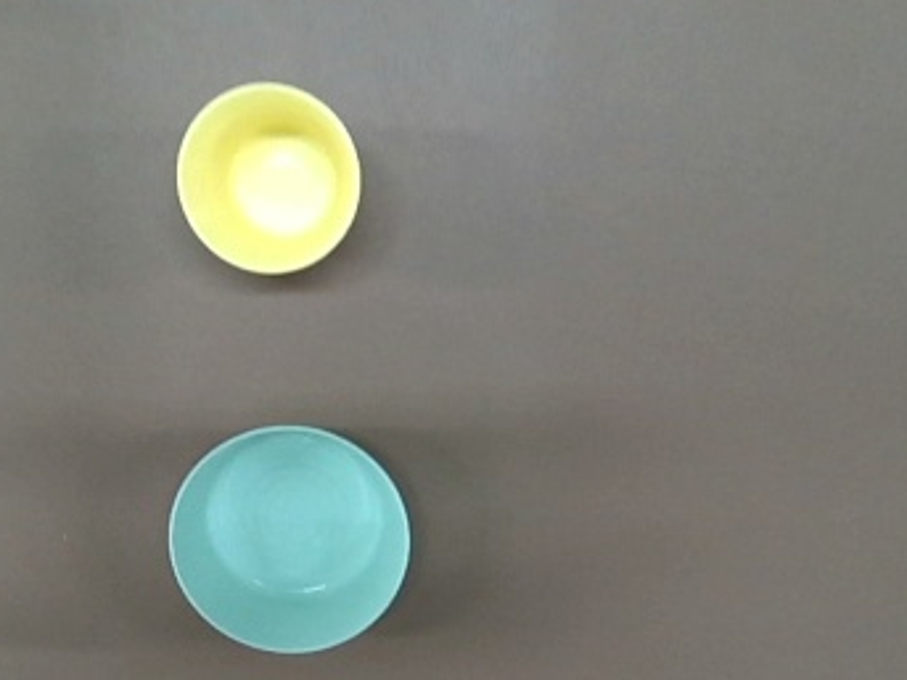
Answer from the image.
Suppose the yellow cup gets flicked horizontally so it leaves the picture as soon as possible. Does it go left or right?
Answer: left
Taking x to grow rightward, would the offset dx = x_centre - x_object for the yellow cup be positive or negative?
Answer: positive
